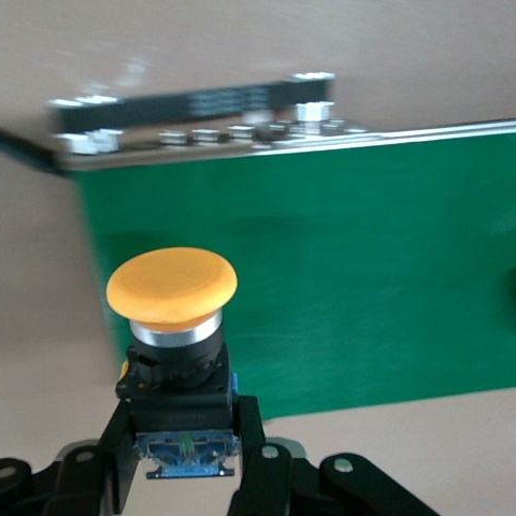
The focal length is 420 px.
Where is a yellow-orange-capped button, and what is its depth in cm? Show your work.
Position in the image: (170, 289)
Edges: (106, 289), (235, 289)
Size in pixels = 235 - 106 = 129 px
Physical size: about 3.9 cm
Depth = focal length * physical size / size in pixels = 420 * 3.9 / 129 = 12.7 cm
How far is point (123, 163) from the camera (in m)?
0.170
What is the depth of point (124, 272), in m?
0.131
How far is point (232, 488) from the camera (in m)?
0.368
